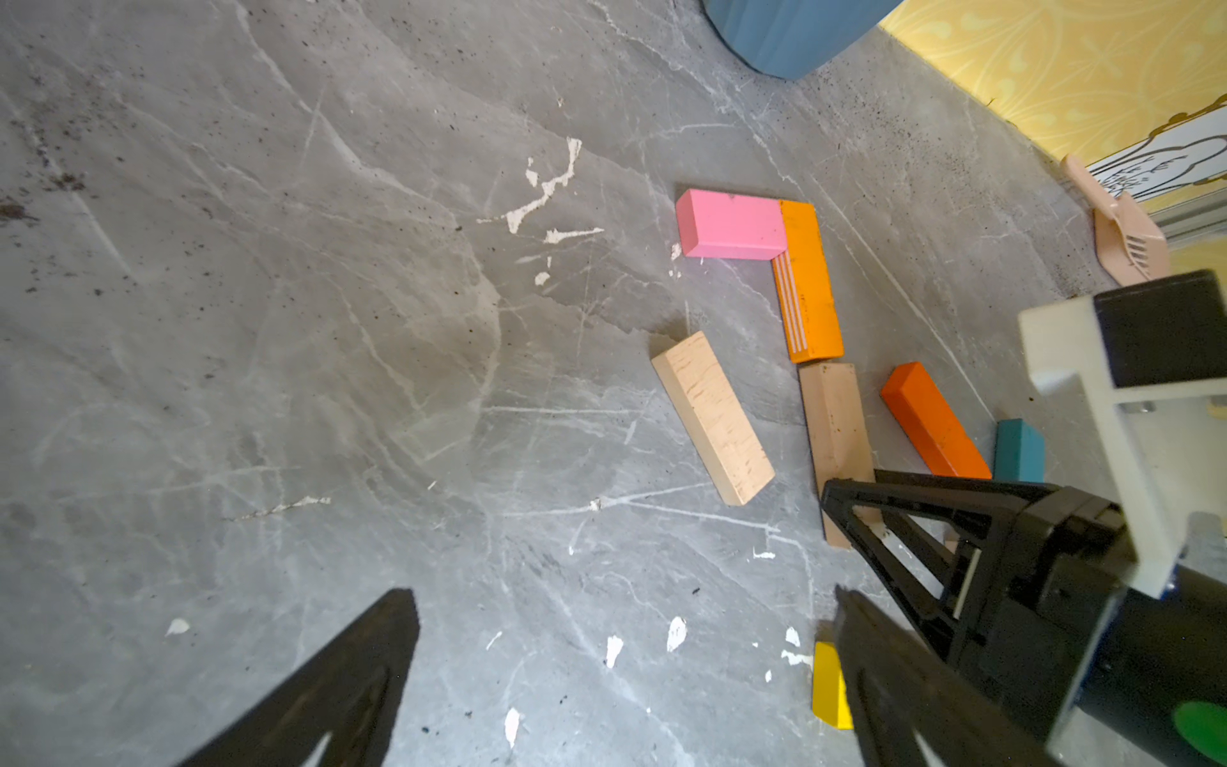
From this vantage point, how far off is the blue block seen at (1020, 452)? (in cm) 29.3 cm
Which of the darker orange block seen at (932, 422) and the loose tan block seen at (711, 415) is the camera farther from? the darker orange block
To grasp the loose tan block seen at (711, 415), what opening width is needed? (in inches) 1.1 in
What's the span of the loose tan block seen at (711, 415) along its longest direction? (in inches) 3.0 in
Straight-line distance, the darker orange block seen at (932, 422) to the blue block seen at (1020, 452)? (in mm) 92 mm
